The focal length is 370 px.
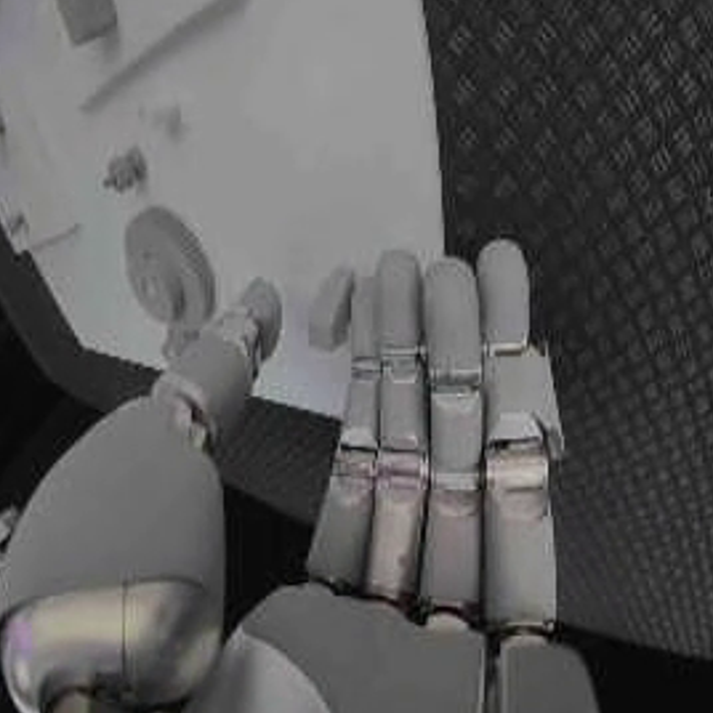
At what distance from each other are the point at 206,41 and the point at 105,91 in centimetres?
6.8

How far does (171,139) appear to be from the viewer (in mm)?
135

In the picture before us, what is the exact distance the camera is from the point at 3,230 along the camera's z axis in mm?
274

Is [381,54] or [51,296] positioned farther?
[51,296]

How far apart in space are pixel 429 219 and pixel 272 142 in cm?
6.1

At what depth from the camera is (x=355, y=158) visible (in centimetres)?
11.7

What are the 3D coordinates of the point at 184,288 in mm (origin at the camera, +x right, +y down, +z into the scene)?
(-87, -29, 170)

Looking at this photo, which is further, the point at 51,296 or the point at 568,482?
the point at 51,296

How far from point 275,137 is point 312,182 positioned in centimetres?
1.9

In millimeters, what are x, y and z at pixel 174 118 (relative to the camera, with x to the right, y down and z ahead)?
(-71, -80, 123)

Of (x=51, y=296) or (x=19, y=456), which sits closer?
(x=51, y=296)

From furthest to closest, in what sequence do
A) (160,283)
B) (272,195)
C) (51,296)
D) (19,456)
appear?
(19,456) > (51,296) > (160,283) > (272,195)

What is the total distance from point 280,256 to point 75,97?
0.133 m

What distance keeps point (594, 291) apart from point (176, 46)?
0.168 metres

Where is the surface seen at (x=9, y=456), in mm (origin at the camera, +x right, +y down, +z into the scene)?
(-1142, 256, 806)

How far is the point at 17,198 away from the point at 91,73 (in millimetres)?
160

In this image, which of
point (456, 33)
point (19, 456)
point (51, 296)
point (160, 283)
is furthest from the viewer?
point (19, 456)

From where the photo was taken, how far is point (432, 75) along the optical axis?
9.6cm

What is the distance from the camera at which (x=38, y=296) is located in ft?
1.068

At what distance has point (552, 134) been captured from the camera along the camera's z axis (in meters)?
0.093

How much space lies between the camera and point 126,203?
168mm

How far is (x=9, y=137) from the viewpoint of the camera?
0.500ft

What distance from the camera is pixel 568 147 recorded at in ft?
0.305
